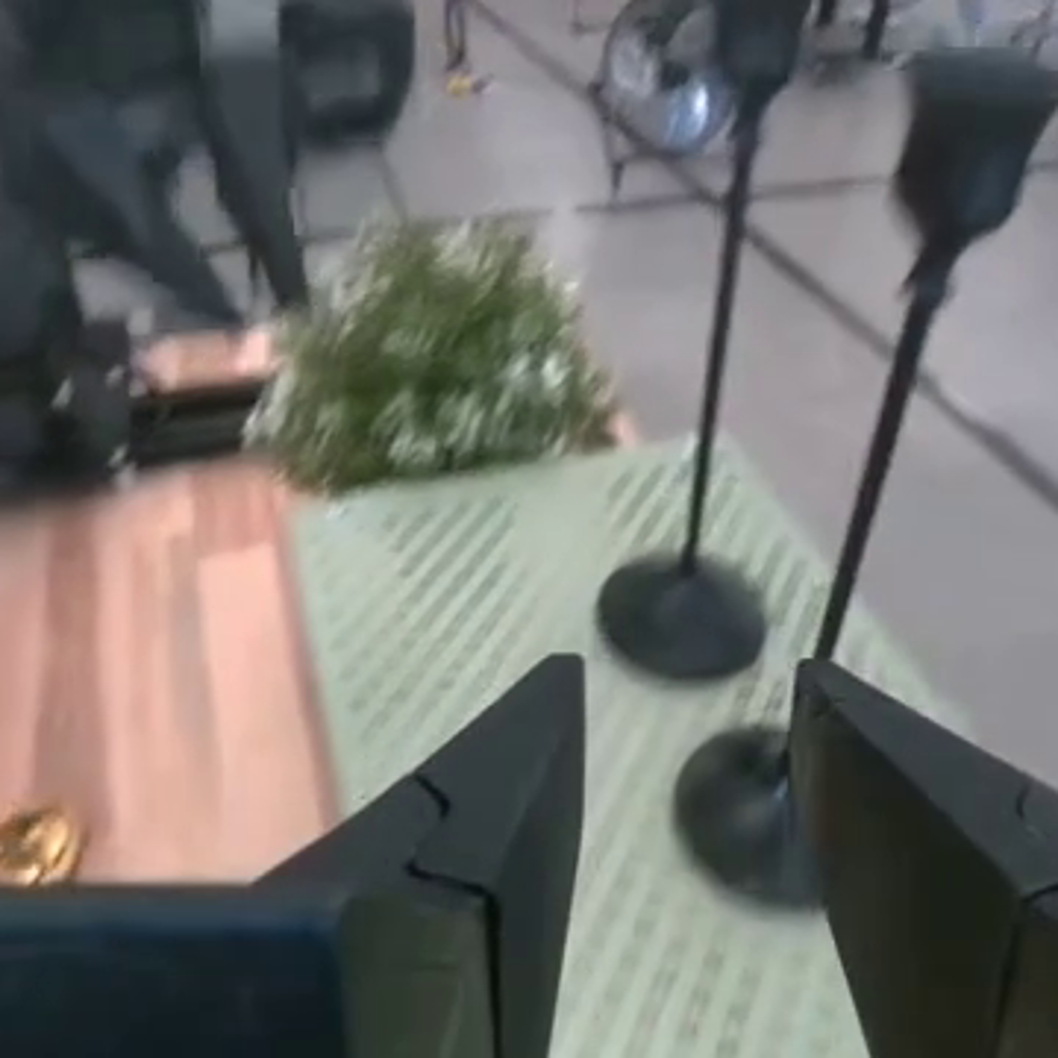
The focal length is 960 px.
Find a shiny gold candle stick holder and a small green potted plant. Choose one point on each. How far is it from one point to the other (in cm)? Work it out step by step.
Shiny gold candle stick holder: pixel (16, 850), depth ~ 42.4 cm
Small green potted plant: pixel (439, 380), depth ~ 45.4 cm
Difference across the image ~ 28.3 cm
Depth difference = 45.4 - 42.4 = 3.0 cm
Total distance = sqrt(difference across the image**2 + depth difference**2) = sqrt(28.3**2 + 3.0**2) = 28.5 cm
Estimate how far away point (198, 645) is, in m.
0.538
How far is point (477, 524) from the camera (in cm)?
42.3
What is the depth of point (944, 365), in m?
2.500
